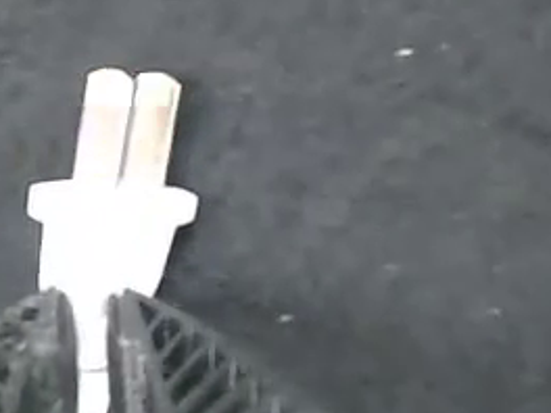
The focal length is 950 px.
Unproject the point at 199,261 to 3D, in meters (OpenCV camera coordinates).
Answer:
(-0.011, 0.008, 0.133)

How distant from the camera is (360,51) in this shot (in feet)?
0.436

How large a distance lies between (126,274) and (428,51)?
0.052 meters

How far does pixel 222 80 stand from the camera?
13.0 cm

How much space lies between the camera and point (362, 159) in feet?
0.442

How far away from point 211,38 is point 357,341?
0.047 metres

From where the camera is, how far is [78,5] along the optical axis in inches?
4.96

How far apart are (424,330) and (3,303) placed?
0.196 ft

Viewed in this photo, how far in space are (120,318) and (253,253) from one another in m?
0.024

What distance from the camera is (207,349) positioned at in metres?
0.112

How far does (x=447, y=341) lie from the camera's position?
0.458 ft

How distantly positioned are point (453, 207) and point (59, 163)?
56 millimetres

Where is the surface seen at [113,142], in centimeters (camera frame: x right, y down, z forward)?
(-2.1, -0.8, 12.4)

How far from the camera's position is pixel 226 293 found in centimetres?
13.4

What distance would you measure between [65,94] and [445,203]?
0.181 ft

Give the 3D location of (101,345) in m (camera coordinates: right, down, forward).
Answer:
(-0.023, 0.018, 0.124)

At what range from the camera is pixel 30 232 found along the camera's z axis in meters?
0.129

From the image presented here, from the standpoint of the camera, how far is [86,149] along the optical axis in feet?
0.408
